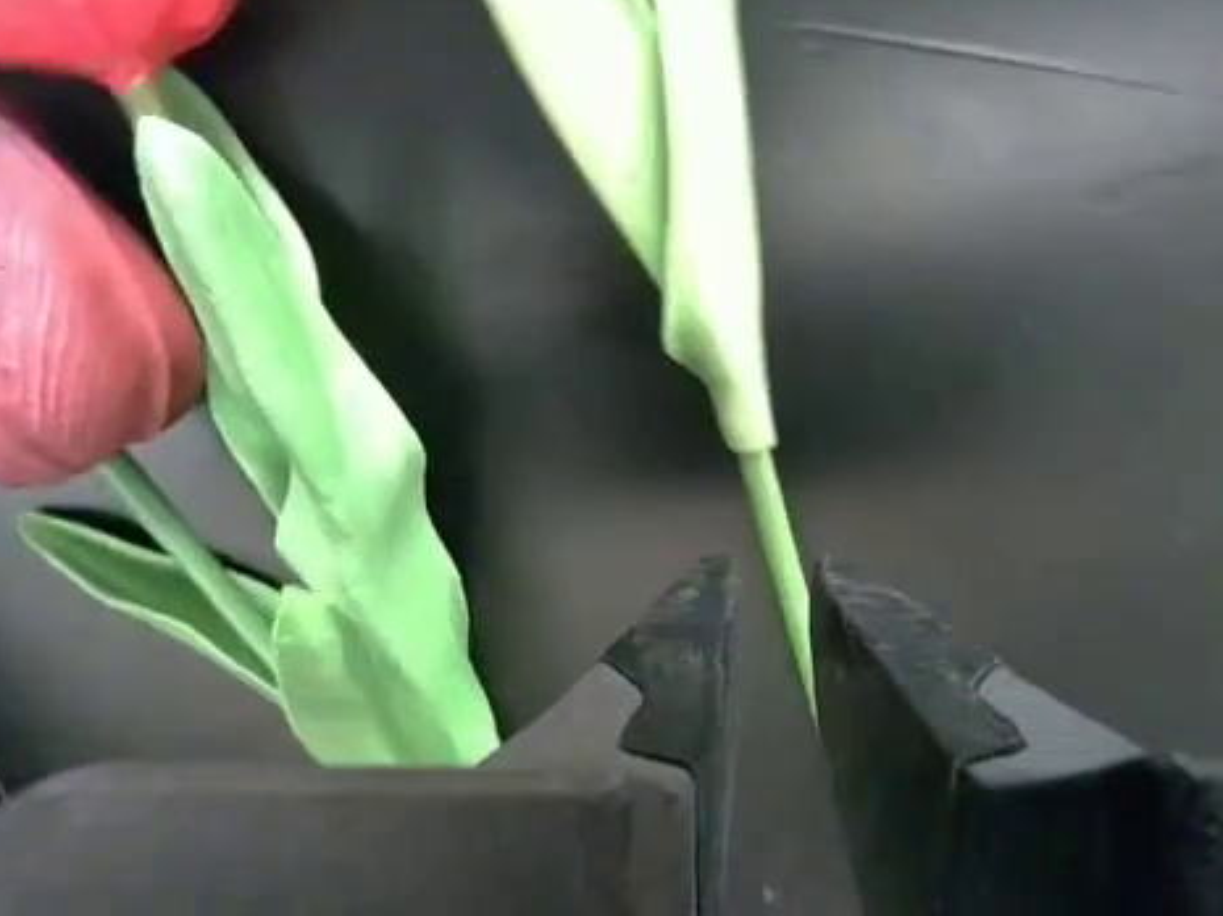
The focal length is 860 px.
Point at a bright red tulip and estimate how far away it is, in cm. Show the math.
Location: (30, 346)
Edges: (31, 140), (31, 483)
Size in the image = 483 − 140 = 343 px
True size ≈ 3.9 cm
Distance from the camera = focal length × true size ÷ size in the image = 860 × 3.9 ÷ 343 = 9.8 cm
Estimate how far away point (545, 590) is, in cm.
13.9
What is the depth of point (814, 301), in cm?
12.6
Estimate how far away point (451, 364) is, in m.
0.126
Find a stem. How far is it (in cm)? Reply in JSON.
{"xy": [130, 480], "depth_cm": 12.3}
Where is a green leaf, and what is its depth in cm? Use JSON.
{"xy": [130, 575], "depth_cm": 13.3}
